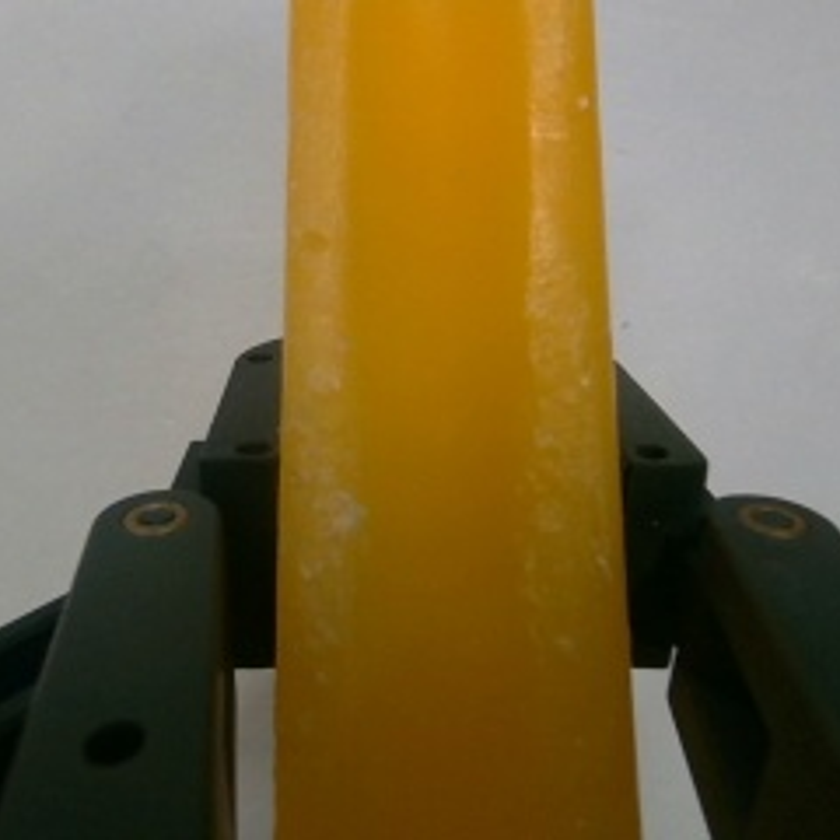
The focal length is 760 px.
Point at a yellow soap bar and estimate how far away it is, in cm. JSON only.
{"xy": [456, 712], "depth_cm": 6.9}
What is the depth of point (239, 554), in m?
0.09
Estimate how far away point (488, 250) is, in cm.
7.6
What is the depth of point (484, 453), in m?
0.07
